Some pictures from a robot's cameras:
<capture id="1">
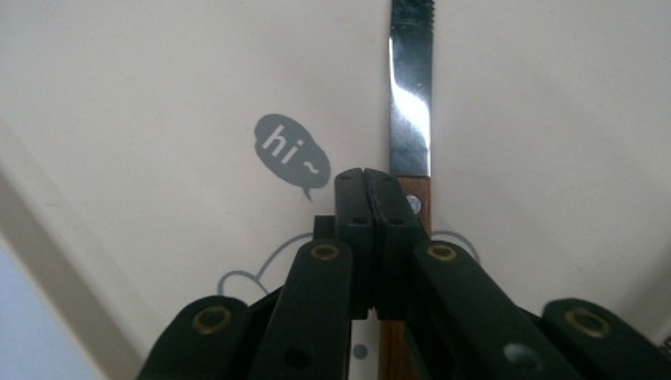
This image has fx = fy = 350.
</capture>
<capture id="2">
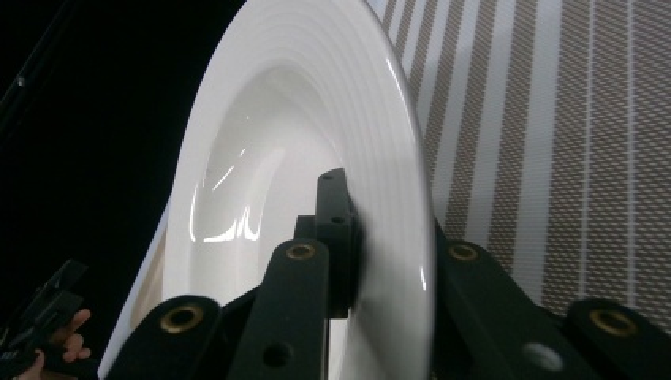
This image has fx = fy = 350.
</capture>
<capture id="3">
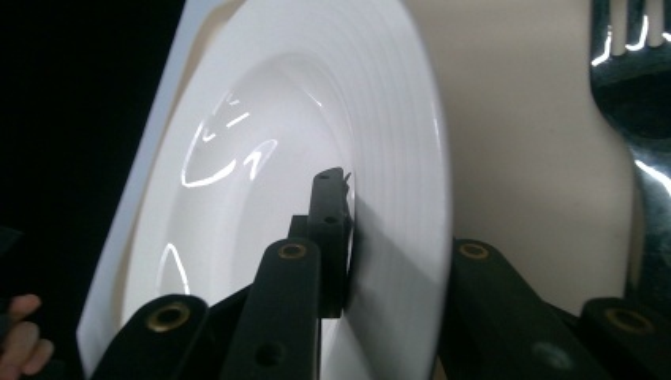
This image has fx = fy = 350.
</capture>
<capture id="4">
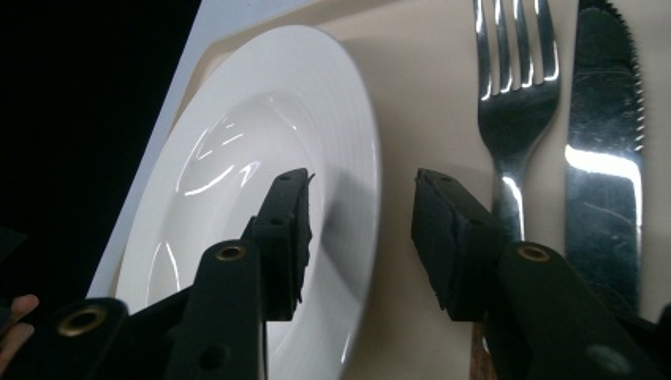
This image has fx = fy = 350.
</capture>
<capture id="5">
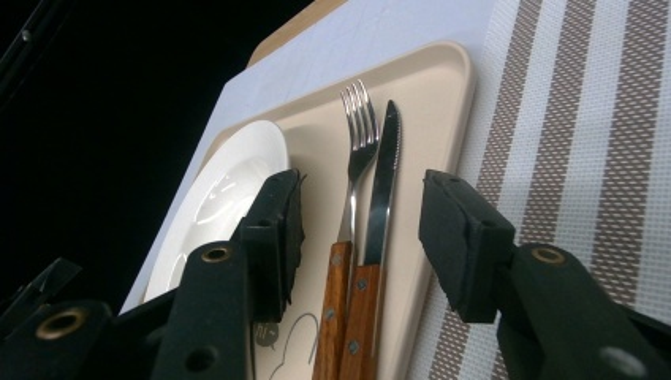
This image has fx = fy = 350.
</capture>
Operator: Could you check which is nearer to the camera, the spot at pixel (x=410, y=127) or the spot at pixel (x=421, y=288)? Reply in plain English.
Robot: The closer one is the spot at pixel (x=421, y=288).
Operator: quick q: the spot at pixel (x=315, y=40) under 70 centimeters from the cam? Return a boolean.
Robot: true
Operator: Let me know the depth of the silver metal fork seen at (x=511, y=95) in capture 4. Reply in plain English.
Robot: Roughly 10.7 centimeters.
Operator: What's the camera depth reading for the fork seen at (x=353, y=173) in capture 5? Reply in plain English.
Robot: Approximately 20.8 centimeters.
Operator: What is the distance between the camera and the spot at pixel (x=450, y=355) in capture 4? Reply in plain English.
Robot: I'd say 10.0 centimeters.
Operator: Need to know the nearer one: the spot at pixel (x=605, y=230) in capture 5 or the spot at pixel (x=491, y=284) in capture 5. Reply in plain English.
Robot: Should be the spot at pixel (x=491, y=284) in capture 5.
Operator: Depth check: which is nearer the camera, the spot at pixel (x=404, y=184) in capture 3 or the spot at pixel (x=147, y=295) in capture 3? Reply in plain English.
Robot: The spot at pixel (x=404, y=184) in capture 3 is nearer the lens.
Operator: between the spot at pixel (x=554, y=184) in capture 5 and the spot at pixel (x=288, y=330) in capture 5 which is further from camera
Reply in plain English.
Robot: The spot at pixel (x=288, y=330) in capture 5 is the farther one.
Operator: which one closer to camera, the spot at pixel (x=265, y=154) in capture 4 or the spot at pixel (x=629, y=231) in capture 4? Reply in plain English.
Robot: The spot at pixel (x=629, y=231) in capture 4 is in front.
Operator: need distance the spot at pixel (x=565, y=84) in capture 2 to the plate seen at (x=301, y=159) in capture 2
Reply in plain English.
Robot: It's about 12.1 centimeters.
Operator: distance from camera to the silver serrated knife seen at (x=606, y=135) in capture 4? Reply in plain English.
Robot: That's 8.6 centimeters.
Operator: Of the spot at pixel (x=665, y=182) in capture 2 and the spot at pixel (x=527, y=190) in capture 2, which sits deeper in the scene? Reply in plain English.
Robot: The spot at pixel (x=527, y=190) in capture 2 is the farther one.
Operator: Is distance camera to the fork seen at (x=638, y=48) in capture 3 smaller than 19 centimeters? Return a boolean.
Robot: true
